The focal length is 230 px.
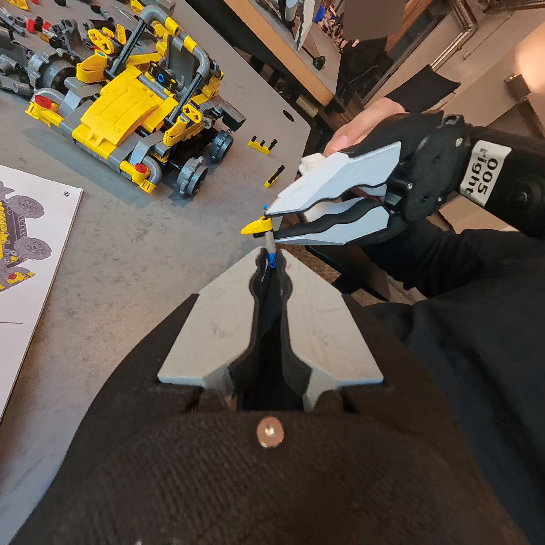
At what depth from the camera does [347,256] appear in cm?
43.9

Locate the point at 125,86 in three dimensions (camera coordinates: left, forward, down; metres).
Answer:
(0.109, 0.170, -0.138)

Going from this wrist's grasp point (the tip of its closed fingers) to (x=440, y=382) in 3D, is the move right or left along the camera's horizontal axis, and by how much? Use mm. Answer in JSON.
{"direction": "right", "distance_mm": 133}

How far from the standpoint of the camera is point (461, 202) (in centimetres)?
445.6

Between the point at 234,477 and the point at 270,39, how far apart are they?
711mm

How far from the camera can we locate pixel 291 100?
621 millimetres

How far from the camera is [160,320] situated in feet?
0.510

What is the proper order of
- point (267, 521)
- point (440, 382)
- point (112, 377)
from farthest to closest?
1. point (440, 382)
2. point (112, 377)
3. point (267, 521)

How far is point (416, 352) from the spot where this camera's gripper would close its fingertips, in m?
0.161

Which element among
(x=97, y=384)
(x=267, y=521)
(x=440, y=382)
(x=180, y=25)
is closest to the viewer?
(x=267, y=521)

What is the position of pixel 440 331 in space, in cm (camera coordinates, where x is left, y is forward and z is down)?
(-16.0, 21.7, 5.7)

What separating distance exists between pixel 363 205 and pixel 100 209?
0.651 ft

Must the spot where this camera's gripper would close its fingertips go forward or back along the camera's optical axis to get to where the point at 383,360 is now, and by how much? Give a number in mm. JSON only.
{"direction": "back", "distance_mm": 83}

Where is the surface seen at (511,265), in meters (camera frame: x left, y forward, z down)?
(-0.259, 0.248, -0.007)

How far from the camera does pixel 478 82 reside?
3785 millimetres

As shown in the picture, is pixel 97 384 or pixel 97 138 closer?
pixel 97 384

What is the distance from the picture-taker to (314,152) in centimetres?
78.2

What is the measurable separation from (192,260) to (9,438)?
13.4cm

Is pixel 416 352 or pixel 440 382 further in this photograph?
pixel 416 352

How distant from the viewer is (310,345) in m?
0.074

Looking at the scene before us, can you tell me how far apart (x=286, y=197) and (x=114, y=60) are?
0.552ft

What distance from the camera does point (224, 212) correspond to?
246 millimetres

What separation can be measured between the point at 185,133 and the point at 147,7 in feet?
0.262

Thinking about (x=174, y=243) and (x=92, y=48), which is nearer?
(x=174, y=243)

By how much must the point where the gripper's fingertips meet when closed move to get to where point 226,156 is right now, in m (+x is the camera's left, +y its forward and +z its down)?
(0.060, 0.146, -0.137)

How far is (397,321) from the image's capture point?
0.247 m

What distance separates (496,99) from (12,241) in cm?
613.4
